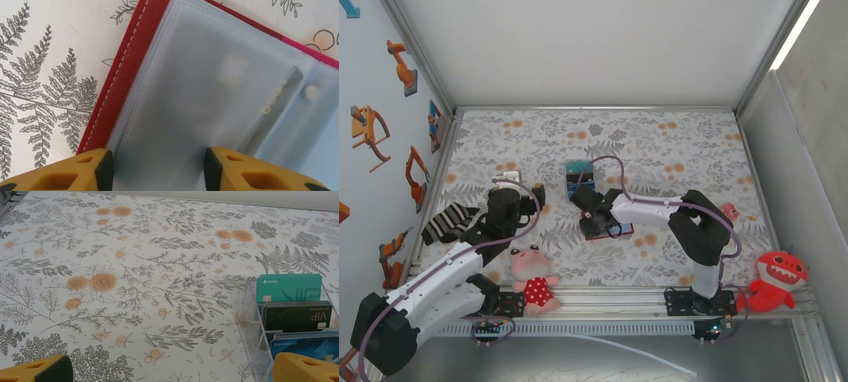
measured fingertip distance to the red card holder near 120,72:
1.6in.
